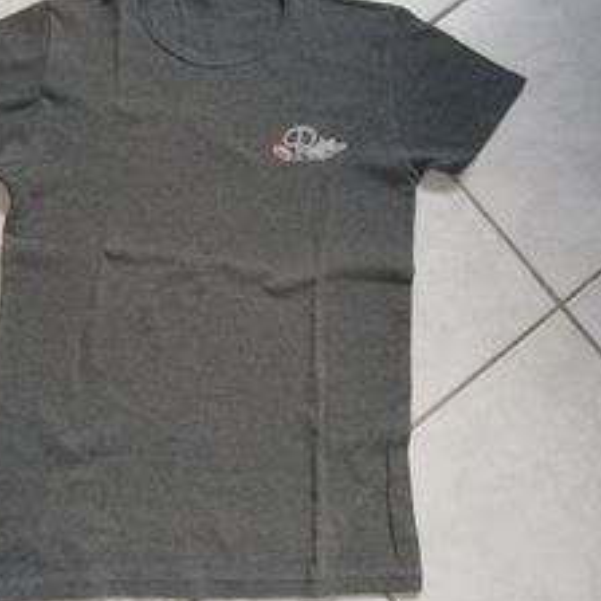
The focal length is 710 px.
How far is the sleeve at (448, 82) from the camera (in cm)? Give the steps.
Opposite edges: (389, 46), (507, 114)
Actual size: about 15.1 cm
Size in pixels = sqrt((507 - 389)^2 + (114 - 46)^2) = 136 px
Distance from the camera = focal length * actual size / size in pixels = 710 * 15.1 / 136 = 78.8 cm
